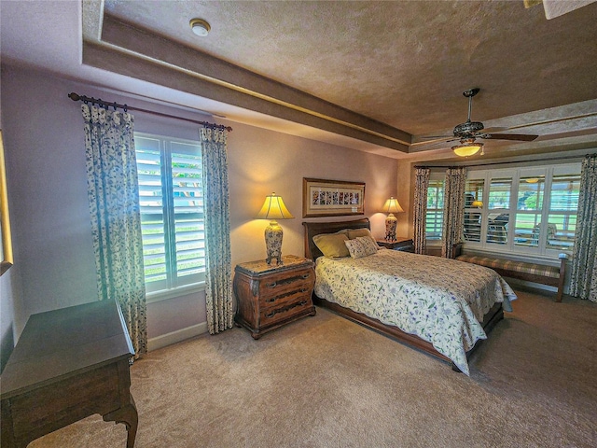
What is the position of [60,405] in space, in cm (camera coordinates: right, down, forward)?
(-108, 82, 112)

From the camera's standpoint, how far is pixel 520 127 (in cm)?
334

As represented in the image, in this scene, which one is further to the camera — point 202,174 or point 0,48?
point 202,174

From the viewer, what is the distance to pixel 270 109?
270 cm

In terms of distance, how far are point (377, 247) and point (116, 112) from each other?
12.1 ft

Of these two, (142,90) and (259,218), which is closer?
(142,90)

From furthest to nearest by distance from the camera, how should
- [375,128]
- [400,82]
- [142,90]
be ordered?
[375,128]
[400,82]
[142,90]

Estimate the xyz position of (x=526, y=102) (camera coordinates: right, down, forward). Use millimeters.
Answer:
(2701, -1442, 2938)

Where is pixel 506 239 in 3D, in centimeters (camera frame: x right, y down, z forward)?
(411, 30, 491)

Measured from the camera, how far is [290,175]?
11.6 feet

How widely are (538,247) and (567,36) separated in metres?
4.10

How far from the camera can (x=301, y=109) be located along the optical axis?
9.37 ft

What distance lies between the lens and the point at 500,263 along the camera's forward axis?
14.5 ft

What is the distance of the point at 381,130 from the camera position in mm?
3865

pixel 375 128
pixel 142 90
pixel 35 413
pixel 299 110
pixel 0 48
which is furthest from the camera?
pixel 375 128

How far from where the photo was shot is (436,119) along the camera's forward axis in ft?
11.7

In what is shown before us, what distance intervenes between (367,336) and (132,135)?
3.15 m

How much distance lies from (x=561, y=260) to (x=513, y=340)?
212 cm

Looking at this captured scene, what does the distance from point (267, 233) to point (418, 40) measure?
2281 millimetres

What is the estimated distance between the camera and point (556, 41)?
1.83m

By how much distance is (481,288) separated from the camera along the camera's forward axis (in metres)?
2.63

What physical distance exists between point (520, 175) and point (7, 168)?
273 inches

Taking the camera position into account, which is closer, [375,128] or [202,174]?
[202,174]
